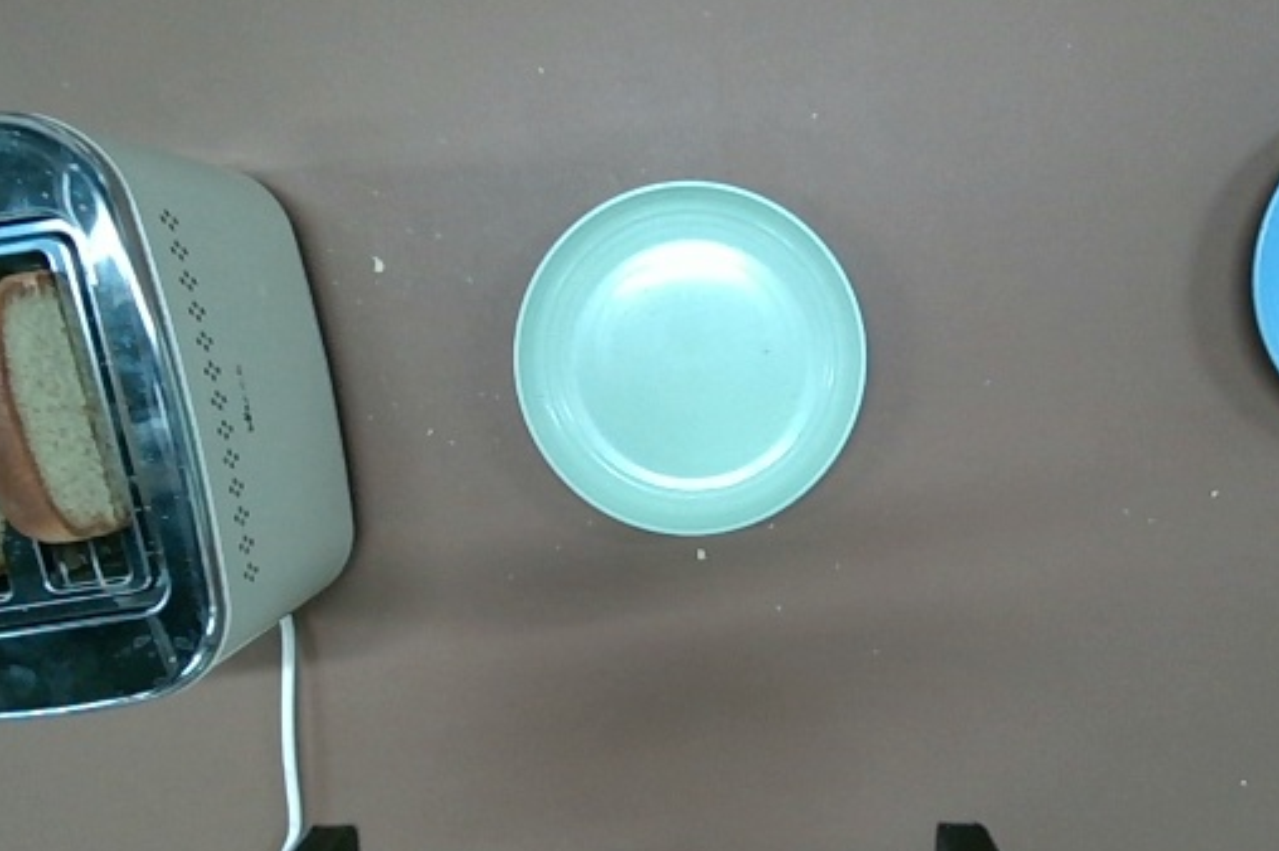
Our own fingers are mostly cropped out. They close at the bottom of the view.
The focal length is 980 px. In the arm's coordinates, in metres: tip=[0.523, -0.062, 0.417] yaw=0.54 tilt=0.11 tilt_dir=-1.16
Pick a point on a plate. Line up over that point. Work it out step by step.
Plate: pixel (691, 341)
Spot straight below the gripper: (706, 440)
Offset right in the picture: about -0.007 m
Offset up in the picture: about 0.058 m
Picture right, in the arm's axes = (cos(yaw), sin(yaw)) = (cos(0.54), sin(0.54)) = (0.858, 0.514)
Picture up, in the arm's axes = (-sin(yaw), cos(yaw)) = (-0.514, 0.858)
Move = offset right * picture right + offset up * picture up = -0.007 * (0.858, 0.514) + 0.058 * (-0.514, 0.858) = (-0.036, 0.046) m
New position = tip + move = (0.523, -0.062) + (-0.036, 0.046) = (0.487, -0.016) m
Length of the move = sqrt((-0.036)^2 + 0.046^2) = 0.058 m
Lined up before moving (within 0.02 m)? 0.058 >= 0.02, so no
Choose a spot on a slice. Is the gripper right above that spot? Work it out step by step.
Slice: pixel (26, 388)
Spot straight below the gripper: (706, 440)
Offset right in the picture: about -0.246 m
Offset up in the picture: about 0.058 m
Picture right, in the arm's axes = (cos(yaw), sin(yaw)) = (cos(0.54), sin(0.54)) = (0.858, 0.514)
Picture up, in the arm's axes = (-sin(yaw), cos(yaw)) = (-0.514, 0.858)
Move = offset right * picture right + offset up * picture up = -0.246 * (0.858, 0.514) + 0.058 * (-0.514, 0.858) = (-0.241, -0.077) m
New position = tip + move = (0.523, -0.062) + (-0.241, -0.077) = (0.282, -0.139) m
Length of the move = sqrt((-0.241)^2 + (-0.077)^2) = 0.253 m
Lined up (within 0.02 m)? 0.253 >= 0.02, so no
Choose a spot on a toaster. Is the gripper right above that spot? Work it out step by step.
Toaster: pixel (169, 253)
Spot straight below the gripper: (706, 440)
Offset right in the picture: about -0.223 m
Offset up in the picture: about 0.108 m
Picture right, in the arm's axes = (cos(yaw), sin(yaw)) = (cos(0.54), sin(0.54)) = (0.858, 0.514)
Picture up, in the arm's axes = (-sin(yaw), cos(yaw)) = (-0.514, 0.858)
Move = offset right * picture right + offset up * picture up = -0.223 * (0.858, 0.514) + 0.108 * (-0.514, 0.858) = (-0.247, -0.022) m
New position = tip + move = (0.523, -0.062) + (-0.247, -0.022) = (0.276, -0.084) m
Length of the move = sqrt((-0.247)^2 + (-0.022)^2) = 0.248 m
Lined up (within 0.02 m)? 0.248 >= 0.02, so no
